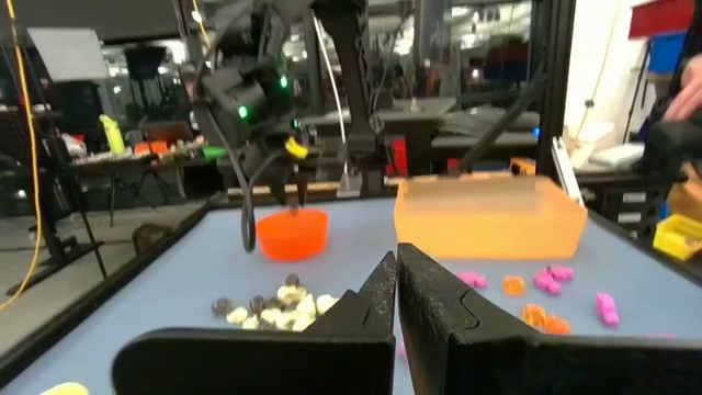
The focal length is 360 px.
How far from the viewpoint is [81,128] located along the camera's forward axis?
2882 mm

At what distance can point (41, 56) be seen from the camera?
245.7 centimetres

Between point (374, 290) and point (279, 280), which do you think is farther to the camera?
point (279, 280)

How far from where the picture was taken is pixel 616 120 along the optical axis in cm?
251.6

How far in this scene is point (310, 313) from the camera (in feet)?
1.265

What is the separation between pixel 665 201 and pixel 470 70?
9.244 feet

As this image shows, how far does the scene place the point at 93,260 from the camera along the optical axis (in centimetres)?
253.1

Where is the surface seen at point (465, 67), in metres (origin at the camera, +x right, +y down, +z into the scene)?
(1.015, -1.222, 3.231)

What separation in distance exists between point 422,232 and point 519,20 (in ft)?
10.893

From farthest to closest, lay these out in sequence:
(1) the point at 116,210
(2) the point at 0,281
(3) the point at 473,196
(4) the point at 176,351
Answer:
(1) the point at 116,210, (2) the point at 0,281, (3) the point at 473,196, (4) the point at 176,351

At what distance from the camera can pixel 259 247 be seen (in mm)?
577

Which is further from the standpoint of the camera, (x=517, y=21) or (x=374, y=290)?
(x=517, y=21)

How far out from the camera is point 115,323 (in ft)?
1.349

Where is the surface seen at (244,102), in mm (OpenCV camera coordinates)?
(-118, -105, 378)

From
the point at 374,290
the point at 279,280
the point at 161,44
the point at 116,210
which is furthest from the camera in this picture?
the point at 116,210

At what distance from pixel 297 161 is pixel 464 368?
0.439 m

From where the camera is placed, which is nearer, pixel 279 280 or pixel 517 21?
pixel 279 280

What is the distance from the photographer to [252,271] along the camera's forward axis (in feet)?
1.650

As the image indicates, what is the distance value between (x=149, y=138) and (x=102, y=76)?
102.7 cm

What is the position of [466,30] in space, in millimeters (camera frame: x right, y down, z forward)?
(991, -1511, 3117)

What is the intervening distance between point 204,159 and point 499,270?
6.425ft

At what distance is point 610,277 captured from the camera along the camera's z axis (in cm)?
42.1

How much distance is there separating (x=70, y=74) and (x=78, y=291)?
5.323 feet
